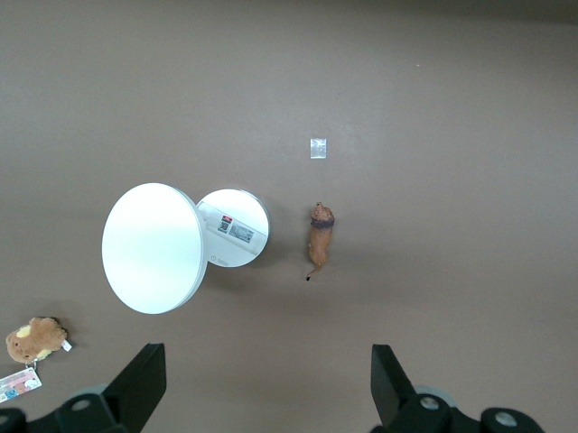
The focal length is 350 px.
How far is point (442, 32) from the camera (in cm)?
51.6
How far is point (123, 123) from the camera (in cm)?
53.4
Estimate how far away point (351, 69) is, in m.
0.523
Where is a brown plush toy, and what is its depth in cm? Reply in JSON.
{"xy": [31, 343], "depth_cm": 54.3}
